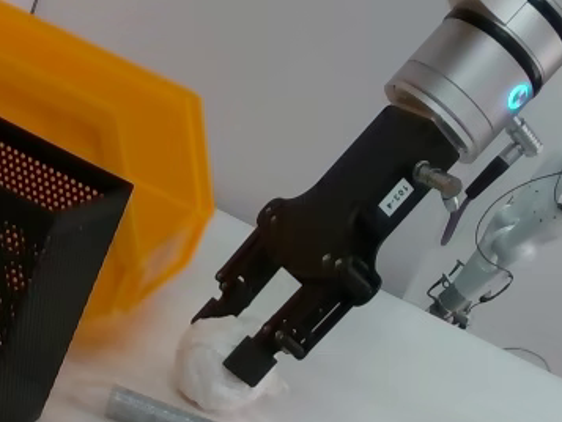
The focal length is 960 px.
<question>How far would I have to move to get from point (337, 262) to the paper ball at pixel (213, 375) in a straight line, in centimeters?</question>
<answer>8.2 centimeters.</answer>
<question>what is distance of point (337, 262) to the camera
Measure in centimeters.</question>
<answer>43.7 centimeters.</answer>
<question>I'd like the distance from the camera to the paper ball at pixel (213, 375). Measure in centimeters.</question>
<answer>45.3 centimeters.</answer>
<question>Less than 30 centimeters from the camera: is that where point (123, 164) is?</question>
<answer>No.</answer>
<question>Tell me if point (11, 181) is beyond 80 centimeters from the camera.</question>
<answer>No.</answer>
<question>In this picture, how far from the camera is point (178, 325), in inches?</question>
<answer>21.4 inches.</answer>
